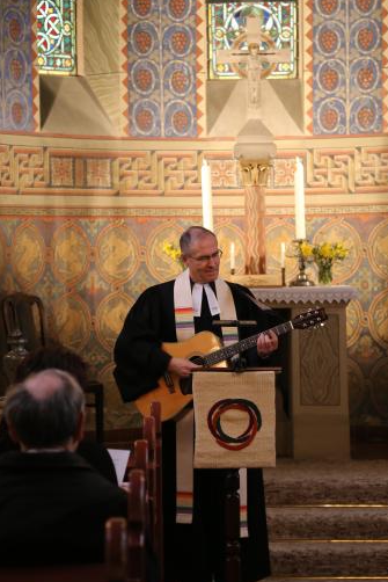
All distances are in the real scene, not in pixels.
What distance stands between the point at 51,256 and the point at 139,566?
7.08 metres

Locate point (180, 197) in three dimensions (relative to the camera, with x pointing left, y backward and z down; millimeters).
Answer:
(116, -10072, -780)

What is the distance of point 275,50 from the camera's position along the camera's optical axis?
9.43 metres

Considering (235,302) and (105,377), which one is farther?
(105,377)

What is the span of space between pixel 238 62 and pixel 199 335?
171 inches

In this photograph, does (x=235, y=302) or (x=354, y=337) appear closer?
(x=235, y=302)

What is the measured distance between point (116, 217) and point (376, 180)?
2.20 metres

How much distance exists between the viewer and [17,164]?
31.8 feet

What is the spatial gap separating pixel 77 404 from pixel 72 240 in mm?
6980

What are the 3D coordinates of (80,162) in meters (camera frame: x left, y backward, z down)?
(0.94, -9.98, -1.06)

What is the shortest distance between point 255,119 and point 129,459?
18.1 ft

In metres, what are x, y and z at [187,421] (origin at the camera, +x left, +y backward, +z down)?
(0.03, -5.95, 0.64)

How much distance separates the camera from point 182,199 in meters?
10.1

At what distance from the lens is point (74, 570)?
104 inches

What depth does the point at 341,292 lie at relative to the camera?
825 centimetres

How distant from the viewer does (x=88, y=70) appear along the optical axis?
10.2 meters

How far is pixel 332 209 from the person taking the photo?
10079 mm

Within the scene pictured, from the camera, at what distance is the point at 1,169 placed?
9582mm

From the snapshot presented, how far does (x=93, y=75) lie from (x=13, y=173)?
121 centimetres

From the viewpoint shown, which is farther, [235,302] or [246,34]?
[246,34]

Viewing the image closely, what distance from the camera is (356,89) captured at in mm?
10211
